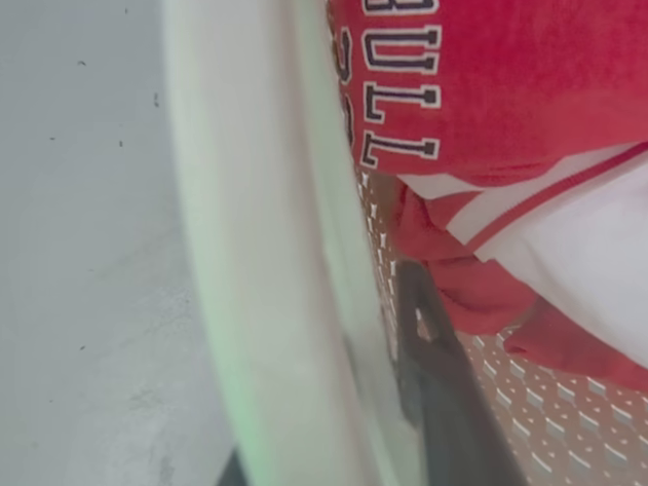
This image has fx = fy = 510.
* **the spot at (25,285) depth from viewpoint:** 0.253 metres.
* **line length the spot at (16,147) to the spot at (29,27):** 0.053 metres.
* **lens-to-spot at (16,147) distance:** 0.244 metres.
